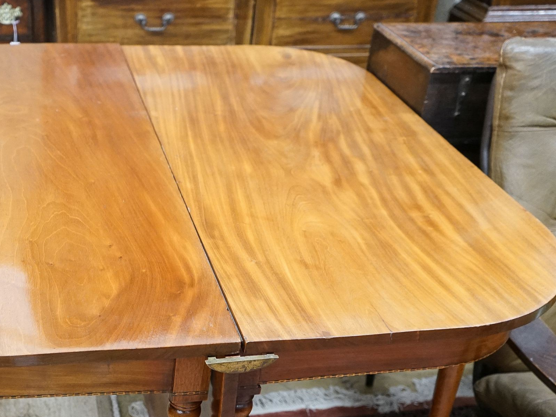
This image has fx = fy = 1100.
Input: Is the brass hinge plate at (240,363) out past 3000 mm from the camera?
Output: no
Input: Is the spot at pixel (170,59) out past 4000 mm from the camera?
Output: no
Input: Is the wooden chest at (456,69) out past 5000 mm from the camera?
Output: no
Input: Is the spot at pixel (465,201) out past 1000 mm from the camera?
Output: yes
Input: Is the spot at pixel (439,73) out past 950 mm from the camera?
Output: yes
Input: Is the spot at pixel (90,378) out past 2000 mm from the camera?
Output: no
